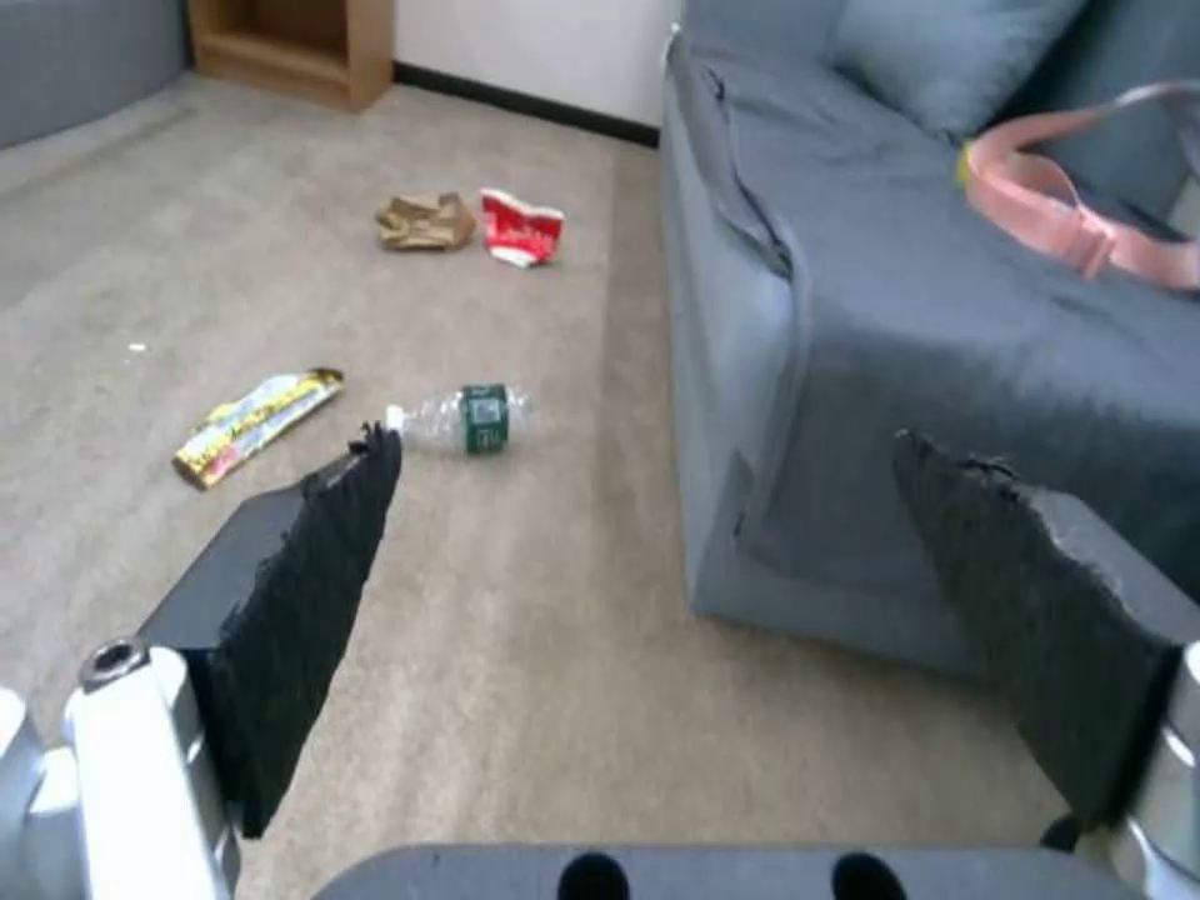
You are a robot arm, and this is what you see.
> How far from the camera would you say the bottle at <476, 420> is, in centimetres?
76.9 centimetres
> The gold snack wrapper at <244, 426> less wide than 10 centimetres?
yes
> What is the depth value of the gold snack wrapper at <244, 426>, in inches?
28.1 inches
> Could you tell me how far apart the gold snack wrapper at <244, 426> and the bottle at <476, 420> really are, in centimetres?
27.1 centimetres
